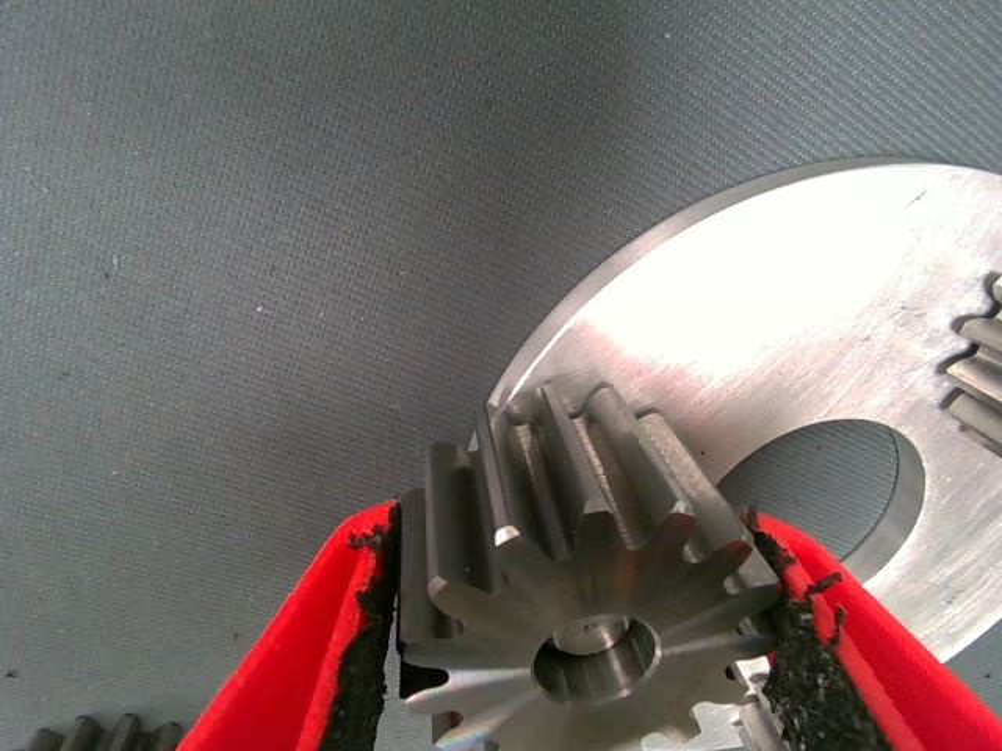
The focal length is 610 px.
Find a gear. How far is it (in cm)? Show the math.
Position in the image: (586, 587)
Opposite edges: (403, 567), (767, 567)
Apparent size = 767 - 403 = 364 px
Physical size: about 4.7 cm
Distance = focal length * physical size / apparent size = 610 * 4.7 / 364 = 7.9 cm
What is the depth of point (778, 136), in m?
0.094
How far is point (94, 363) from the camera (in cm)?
9.2
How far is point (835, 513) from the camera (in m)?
0.129
